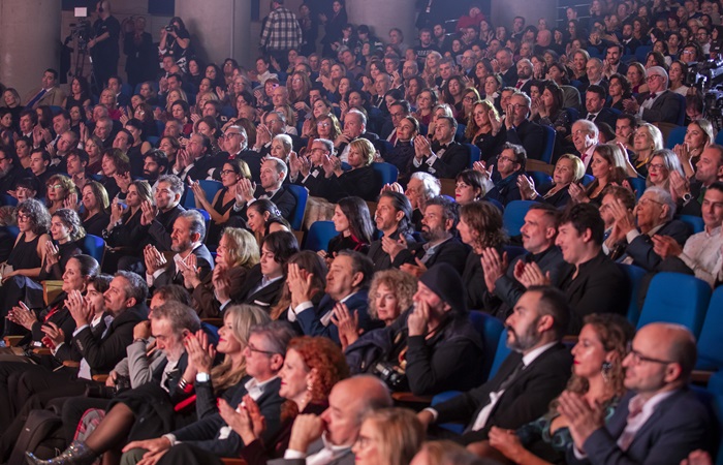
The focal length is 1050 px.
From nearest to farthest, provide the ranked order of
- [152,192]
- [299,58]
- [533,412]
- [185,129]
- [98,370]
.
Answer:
1. [533,412]
2. [98,370]
3. [152,192]
4. [185,129]
5. [299,58]

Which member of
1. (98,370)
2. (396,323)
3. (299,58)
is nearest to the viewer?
(396,323)

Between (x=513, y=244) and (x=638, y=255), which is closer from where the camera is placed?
(x=638, y=255)

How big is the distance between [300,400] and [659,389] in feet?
4.16

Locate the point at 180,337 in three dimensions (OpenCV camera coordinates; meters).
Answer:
(-0.78, 0.45, 4.56)

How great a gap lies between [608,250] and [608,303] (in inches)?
31.8

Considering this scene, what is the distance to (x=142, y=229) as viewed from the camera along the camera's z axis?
6.84 meters

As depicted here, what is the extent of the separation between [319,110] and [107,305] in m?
4.17

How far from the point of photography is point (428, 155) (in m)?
7.32

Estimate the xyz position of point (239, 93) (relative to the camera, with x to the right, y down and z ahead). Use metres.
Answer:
(-1.19, -1.36, 10.29)

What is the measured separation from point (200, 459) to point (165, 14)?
12.1 m

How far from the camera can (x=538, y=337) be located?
344 cm

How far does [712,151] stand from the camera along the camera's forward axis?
17.8ft

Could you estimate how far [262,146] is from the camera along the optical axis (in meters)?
8.29

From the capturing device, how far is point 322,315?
4.56 m

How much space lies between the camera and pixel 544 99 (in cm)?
782

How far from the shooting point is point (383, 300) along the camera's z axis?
13.7ft

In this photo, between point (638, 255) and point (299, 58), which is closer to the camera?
point (638, 255)

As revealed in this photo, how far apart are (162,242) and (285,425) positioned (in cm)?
317

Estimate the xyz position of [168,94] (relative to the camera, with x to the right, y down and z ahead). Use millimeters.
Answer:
(-1981, -1418, 10836)

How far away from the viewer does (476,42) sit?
12.5 m

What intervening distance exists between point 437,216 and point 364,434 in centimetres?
254
